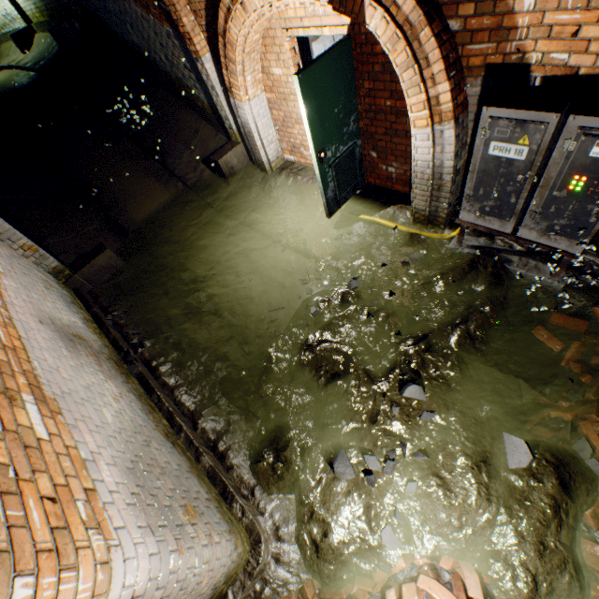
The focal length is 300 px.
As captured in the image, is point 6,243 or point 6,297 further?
point 6,243

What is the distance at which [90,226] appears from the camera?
20.6 ft

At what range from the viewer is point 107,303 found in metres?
5.30

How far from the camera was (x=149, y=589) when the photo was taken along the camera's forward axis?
4.91ft

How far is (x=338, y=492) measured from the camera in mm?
2736

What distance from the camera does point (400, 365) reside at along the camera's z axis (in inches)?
134

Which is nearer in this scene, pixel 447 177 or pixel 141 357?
pixel 447 177

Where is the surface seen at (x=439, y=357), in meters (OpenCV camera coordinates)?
(1.54, 0.63, 3.29)

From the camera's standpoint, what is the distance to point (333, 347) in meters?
3.62

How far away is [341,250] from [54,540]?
4.54 meters

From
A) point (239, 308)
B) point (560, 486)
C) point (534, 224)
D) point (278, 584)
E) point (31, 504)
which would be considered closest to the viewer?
point (31, 504)

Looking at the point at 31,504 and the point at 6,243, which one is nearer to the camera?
the point at 31,504

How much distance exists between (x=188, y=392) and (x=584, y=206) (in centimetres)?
469

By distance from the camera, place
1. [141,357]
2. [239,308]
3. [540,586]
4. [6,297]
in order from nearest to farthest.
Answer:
1. [540,586]
2. [6,297]
3. [141,357]
4. [239,308]

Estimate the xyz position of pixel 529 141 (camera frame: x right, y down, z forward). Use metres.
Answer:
(2.00, -1.38, 2.61)

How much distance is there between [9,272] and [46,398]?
249cm

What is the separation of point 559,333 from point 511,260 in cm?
99

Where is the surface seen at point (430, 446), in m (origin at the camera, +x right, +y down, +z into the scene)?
(1.28, 1.45, 2.95)

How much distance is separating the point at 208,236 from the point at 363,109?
382 centimetres

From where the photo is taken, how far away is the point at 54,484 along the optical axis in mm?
1415

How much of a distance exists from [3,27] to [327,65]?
15.4 m

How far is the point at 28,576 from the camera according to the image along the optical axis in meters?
1.01

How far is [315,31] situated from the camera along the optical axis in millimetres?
3889
